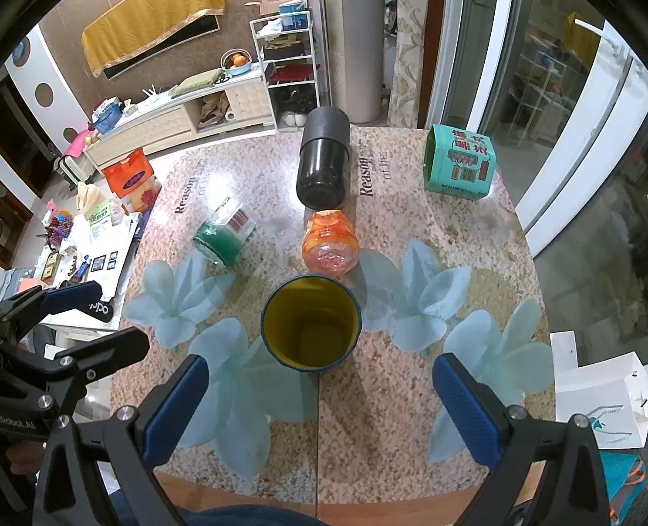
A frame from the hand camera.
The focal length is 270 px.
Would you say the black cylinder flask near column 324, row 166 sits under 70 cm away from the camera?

yes

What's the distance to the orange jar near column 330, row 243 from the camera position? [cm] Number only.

28.5

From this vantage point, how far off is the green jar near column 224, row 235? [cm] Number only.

31.2

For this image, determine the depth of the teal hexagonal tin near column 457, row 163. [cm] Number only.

30.9

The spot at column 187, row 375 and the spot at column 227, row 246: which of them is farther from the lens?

spot at column 227, row 246

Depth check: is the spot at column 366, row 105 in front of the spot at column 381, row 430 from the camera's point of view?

no

